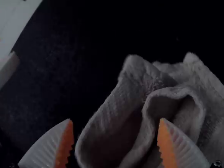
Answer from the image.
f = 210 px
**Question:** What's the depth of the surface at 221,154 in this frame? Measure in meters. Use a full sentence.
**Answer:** The surface at 221,154 sits 0.141 m from the camera.

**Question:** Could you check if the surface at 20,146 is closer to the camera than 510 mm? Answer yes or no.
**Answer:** yes

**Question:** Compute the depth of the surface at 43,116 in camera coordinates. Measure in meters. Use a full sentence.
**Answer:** In this image, the depth of the surface at 43,116 is roughly 0.271 m.

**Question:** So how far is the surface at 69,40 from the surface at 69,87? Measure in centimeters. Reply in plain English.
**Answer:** Straight-line distance, the surface at 69,40 to the surface at 69,87: 7.2 cm.

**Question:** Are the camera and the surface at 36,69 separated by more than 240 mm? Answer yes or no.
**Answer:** yes

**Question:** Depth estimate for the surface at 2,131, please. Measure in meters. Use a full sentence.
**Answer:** Looking through the camera, the surface at 2,131 is about 0.328 m away.

